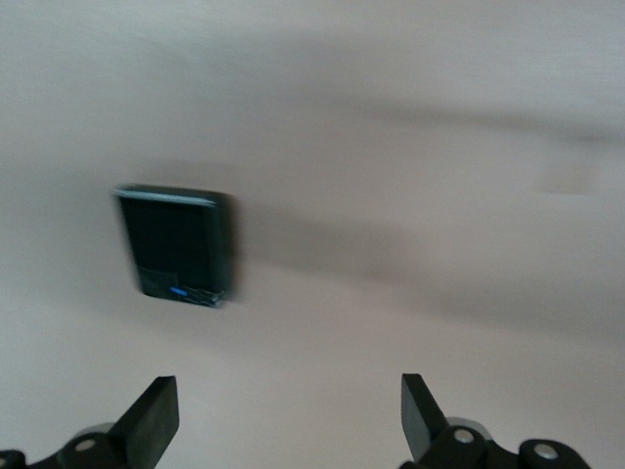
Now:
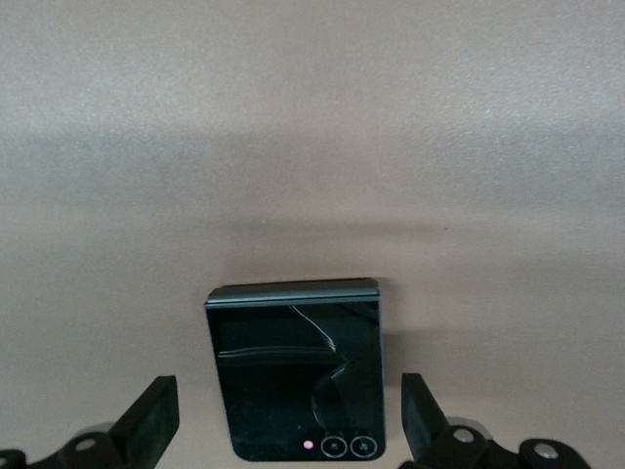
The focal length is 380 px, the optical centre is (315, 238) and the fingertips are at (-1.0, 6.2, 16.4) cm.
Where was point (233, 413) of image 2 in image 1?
[138, 265]
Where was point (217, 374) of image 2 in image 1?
[128, 240]
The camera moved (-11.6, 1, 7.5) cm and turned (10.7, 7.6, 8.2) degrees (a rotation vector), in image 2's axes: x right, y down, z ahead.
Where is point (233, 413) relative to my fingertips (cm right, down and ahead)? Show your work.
In image 1: (138, 265)
Lens distortion: small
With the camera's turn undone = (138, 265) rotated by (-10.7, -7.6, -8.2) degrees = (75, 375)
Disparity in x = 75 - 233 = -158 px
Pixels from centre = 75 - 315 = -240 px
Depth = (focal length * move right - pixels from centre * move ahead) / disparity = (380 * (-11.6) - (-240) * 7.5) / (-158) = (-4408 - (-1800)) / (-158) = -2608 / (-158) = 16.5 cm
Right of the camera = (x - centre x) * depth / focal length = (233 - 315) * 16.5 / 380 = -3.6 cm
Down from the camera = (y - centre y) * depth / focal length = (413 - 238) * 16.5 / 380 = 7.6 cm
From the fingertips = (right, down, depth) - fingertips = (-3.6, 7.6, 16.5) - (-1.0, 6.2, 16.4) = (-2.6, 1.4, 0.1) cm
Between the fingers? maybe
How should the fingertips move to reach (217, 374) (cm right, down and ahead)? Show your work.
In image 1: (128, 240)
Lens distortion: small
With the camera's turn undone = (128, 240) rotated by (-10.7, -7.6, -8.2) degrees = (62, 349)
Disparity in x = 62 - 217 = -155 px
Pixels from centre = 62 - 315 = -253 px
Depth = (focal length * move right - pixels from centre * move ahead) / disparity = (380 * (-11.6) - (-253) * 7.5) / (-155) = (-4408 - (-1897.5)) / (-155) = -2510.5 / (-155) = 16.2 cm
Right of the camera = (x - centre x) * depth / focal length = (217 - 315) * 16.2 / 380 = -4.2 cm
Down from the camera = (y - centre y) * depth / focal length = (374 - 238) * 16.2 / 380 = 5.8 cm
From the fingertips = (right, down, depth) - fingertips = (-4.2, 5.8, 16.2) - (-1.0, 6.2, 16.4) = (-3.2, -0.4, -0.2) cm
Between the fingers? maybe
